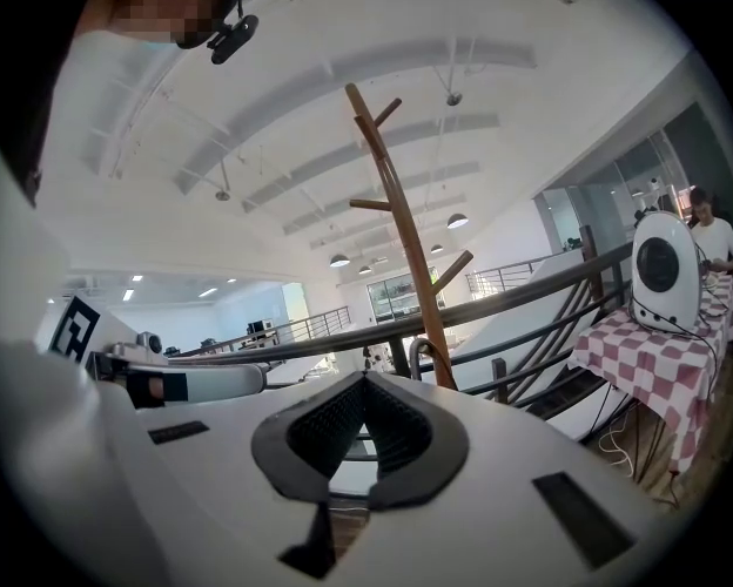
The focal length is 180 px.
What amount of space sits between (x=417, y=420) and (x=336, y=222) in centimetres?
514.3

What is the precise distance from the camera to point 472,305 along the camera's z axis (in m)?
0.685

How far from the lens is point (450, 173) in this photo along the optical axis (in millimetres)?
3454

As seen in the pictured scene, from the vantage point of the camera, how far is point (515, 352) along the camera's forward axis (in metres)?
1.965

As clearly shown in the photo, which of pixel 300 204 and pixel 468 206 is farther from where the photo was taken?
pixel 468 206

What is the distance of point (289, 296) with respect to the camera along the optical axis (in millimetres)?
5262

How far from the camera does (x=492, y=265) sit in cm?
449.9

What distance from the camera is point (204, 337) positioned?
419.4 cm

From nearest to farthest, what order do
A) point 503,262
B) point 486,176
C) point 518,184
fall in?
point 518,184
point 486,176
point 503,262

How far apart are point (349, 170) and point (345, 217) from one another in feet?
5.208

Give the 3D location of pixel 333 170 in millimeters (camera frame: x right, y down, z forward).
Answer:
(-655, -2401, 3012)

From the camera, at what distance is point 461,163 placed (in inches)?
127.90

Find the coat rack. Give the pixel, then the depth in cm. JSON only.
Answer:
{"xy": [401, 216], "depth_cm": 29.2}

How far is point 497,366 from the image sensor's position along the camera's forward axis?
190.7 centimetres

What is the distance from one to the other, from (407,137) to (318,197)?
88.51 inches

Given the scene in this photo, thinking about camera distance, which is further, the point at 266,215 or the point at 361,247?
the point at 361,247

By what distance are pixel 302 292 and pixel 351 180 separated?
3568 mm

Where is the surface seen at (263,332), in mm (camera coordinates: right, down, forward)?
(-2400, 931, 3763)
